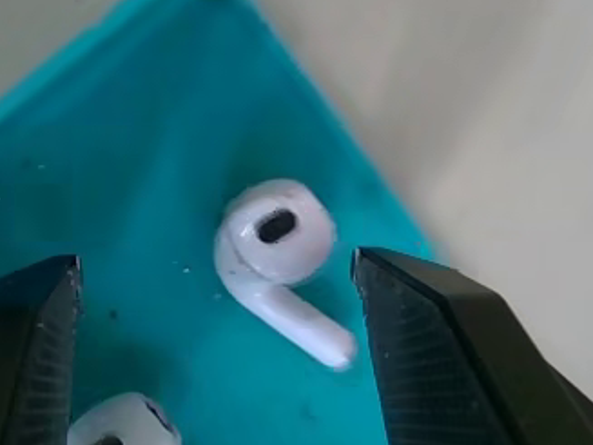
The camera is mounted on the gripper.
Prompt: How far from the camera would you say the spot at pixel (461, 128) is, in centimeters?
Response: The distance from the camera to the spot at pixel (461, 128) is 13.9 centimeters.

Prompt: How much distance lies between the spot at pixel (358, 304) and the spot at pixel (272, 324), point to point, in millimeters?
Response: A straight line from the spot at pixel (358, 304) to the spot at pixel (272, 324) would be 19 millimeters long.

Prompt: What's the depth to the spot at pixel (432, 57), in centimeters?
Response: In camera coordinates, the spot at pixel (432, 57) has a depth of 13.6 centimeters.

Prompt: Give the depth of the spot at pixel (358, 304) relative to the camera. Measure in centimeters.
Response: In this image, the depth of the spot at pixel (358, 304) is roughly 12.8 centimeters.

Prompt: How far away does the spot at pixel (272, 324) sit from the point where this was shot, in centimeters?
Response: The camera is separated from the spot at pixel (272, 324) by 11.5 centimeters.

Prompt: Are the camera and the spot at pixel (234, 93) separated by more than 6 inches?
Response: No.

